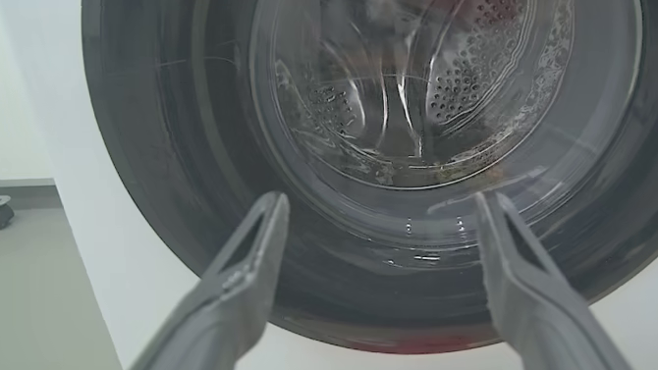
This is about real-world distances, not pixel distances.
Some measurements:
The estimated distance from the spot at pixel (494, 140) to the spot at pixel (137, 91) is 28.4cm.
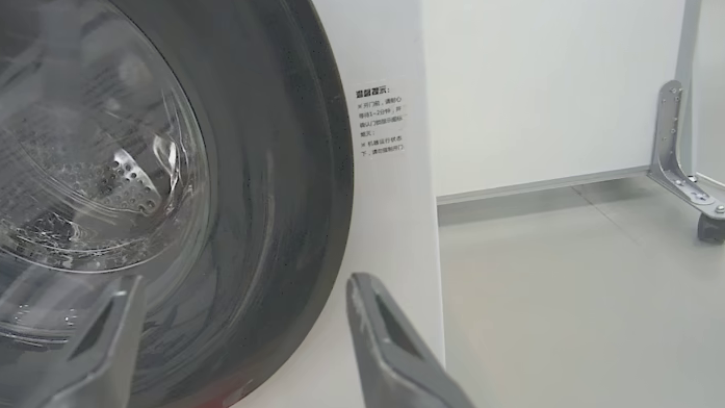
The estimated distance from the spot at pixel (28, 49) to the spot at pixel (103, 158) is 9.1cm.
